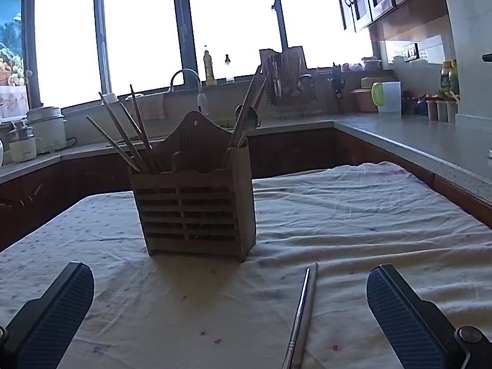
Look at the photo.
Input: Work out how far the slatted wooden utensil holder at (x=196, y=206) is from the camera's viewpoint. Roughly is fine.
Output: 16 in
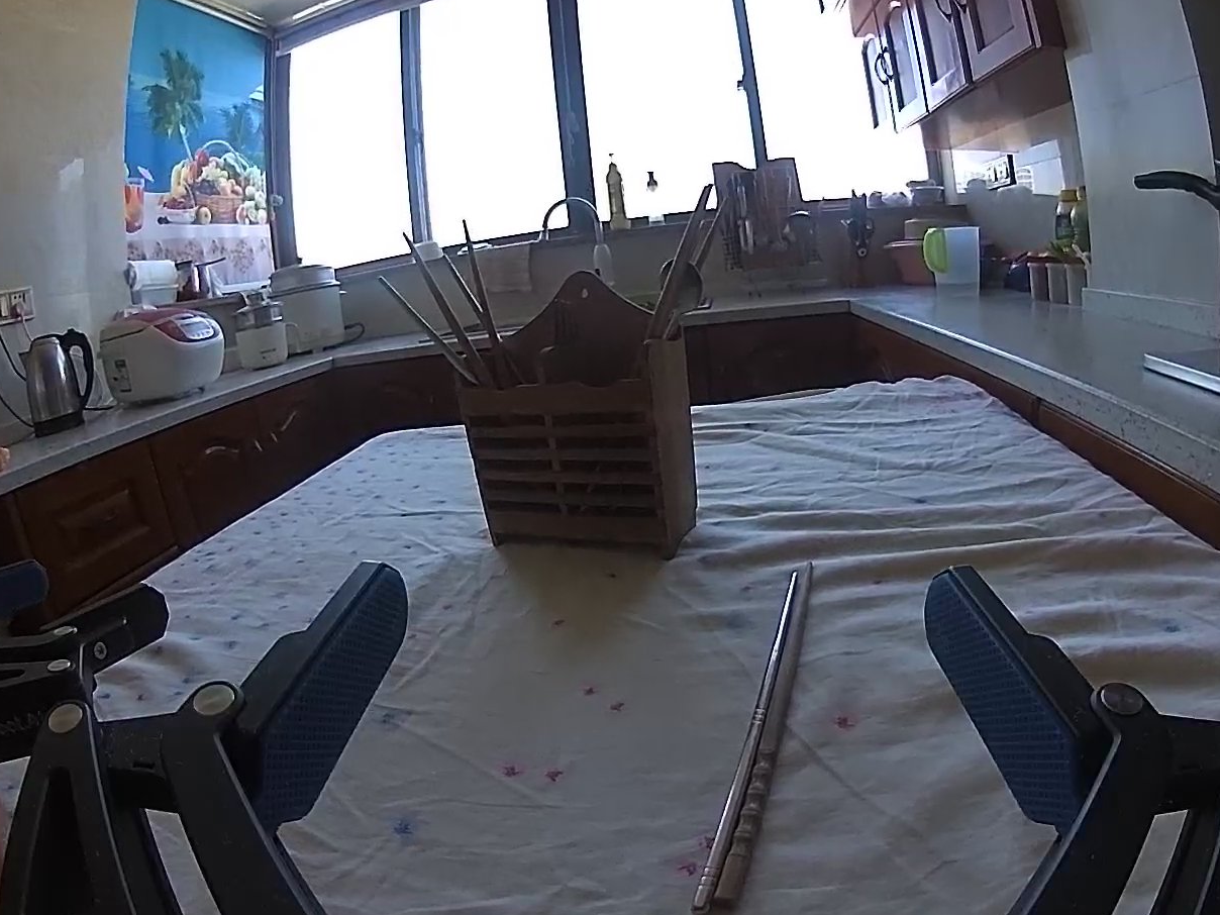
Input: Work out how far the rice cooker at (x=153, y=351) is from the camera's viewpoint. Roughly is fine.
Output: 42 in
